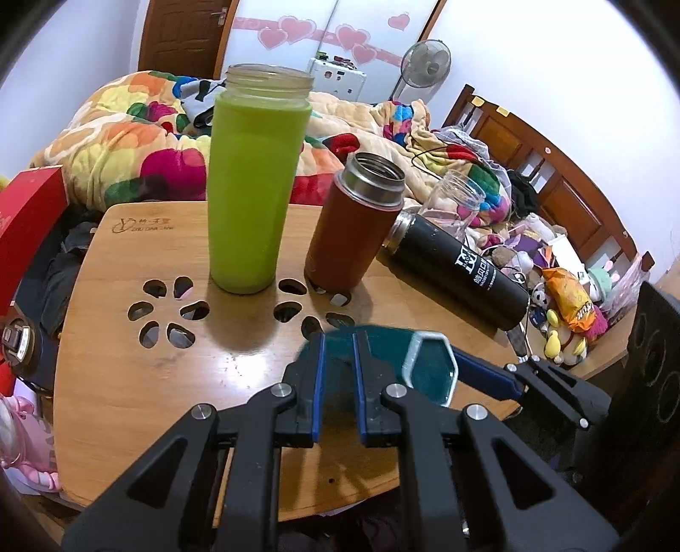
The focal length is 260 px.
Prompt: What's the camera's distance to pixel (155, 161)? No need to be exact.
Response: Approximately 351 millimeters

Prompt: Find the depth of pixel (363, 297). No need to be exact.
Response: Approximately 270 millimeters

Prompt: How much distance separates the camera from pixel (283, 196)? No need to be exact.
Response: Approximately 170 millimeters

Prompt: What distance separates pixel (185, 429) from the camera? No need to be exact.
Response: Approximately 56 millimeters

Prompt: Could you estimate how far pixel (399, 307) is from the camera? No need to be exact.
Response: Approximately 277 millimeters

